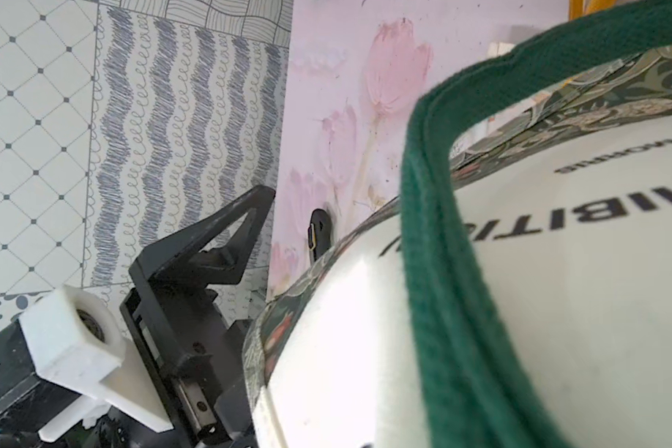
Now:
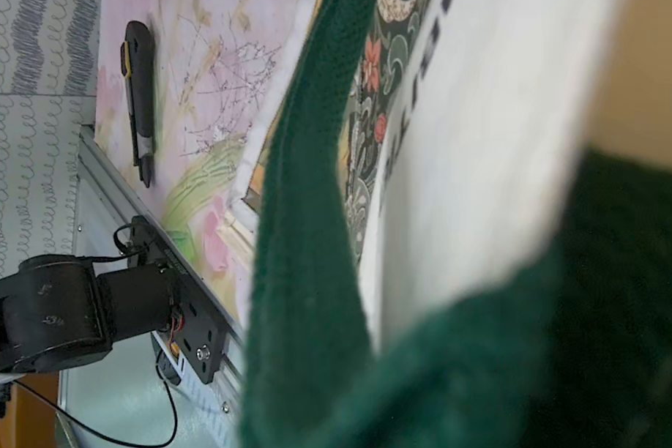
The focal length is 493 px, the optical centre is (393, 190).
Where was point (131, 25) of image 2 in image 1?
[315, 212]
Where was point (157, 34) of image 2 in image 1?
[334, 215]
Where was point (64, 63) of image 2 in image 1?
hidden
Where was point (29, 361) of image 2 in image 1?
out of view
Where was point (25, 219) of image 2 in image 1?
hidden
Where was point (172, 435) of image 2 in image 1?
out of view
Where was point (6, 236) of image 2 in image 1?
hidden
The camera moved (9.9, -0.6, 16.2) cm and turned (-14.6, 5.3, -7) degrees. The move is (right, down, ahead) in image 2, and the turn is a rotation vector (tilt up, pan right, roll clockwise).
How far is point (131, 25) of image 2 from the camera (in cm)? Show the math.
Same point in image 1: (315, 212)
Lens distortion: small, but non-square pixels can throw off triangulation
Depth by eye ≈ 48.5 cm
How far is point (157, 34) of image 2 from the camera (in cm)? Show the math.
Same point in image 1: (334, 215)
Lens distortion: small, but non-square pixels can throw off triangulation
Depth by eye ≈ 49.2 cm
